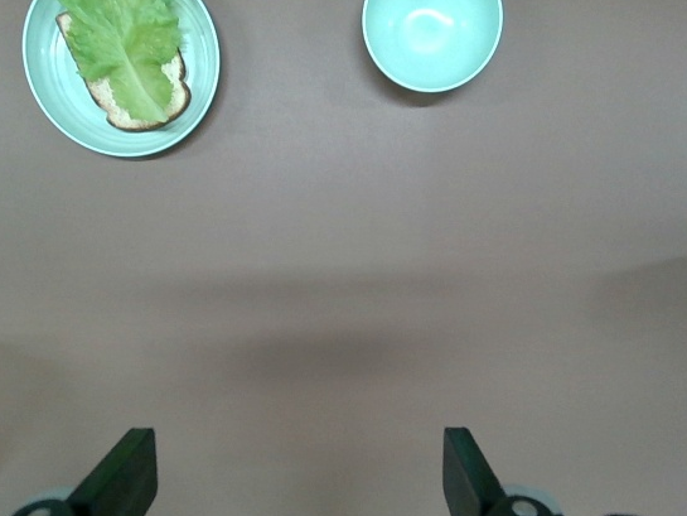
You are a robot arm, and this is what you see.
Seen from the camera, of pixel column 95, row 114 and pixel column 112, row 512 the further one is pixel column 95, row 114.
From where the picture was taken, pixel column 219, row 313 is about 56.2 cm away.
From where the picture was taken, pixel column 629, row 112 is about 54.2 cm away.
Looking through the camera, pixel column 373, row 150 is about 53.8 cm away.
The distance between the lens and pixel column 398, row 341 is 57.6 cm.
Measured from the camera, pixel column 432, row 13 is 50.4 cm away.
